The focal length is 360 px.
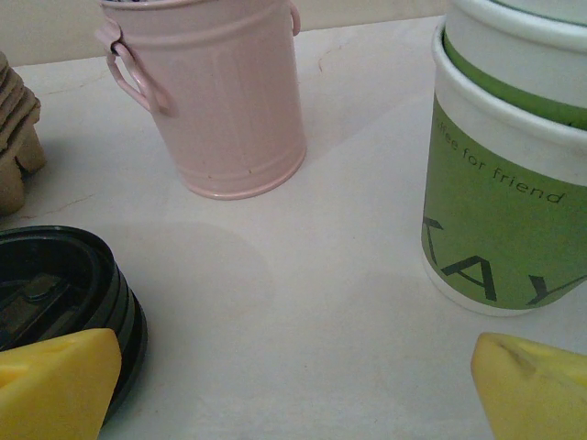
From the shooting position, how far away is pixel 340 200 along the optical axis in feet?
0.704

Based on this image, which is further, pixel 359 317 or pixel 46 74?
pixel 46 74

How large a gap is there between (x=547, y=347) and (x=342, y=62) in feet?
0.954

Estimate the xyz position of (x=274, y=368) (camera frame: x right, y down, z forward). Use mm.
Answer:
(-7, 65, 158)

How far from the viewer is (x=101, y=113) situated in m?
0.314

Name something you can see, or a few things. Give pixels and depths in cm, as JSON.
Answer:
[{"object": "pink bucket", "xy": [220, 101], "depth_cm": 17.3}, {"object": "black lids", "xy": [55, 293], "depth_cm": 15.1}, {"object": "paper cups", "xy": [503, 183], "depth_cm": 10.2}]

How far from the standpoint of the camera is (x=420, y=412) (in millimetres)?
140

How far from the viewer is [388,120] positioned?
0.846 feet

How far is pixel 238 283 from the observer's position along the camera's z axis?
7.38 inches

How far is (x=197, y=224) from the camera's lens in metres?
0.217

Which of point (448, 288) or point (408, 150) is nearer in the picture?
point (448, 288)

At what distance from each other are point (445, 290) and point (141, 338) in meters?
0.138

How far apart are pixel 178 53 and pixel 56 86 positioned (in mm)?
280

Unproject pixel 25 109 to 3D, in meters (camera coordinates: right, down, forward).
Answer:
(-0.169, -0.070, 0.226)

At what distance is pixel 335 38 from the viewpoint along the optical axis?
0.350 metres

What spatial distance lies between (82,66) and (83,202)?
22.0 centimetres

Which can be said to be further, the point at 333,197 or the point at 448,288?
the point at 333,197

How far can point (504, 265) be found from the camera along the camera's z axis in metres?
0.126
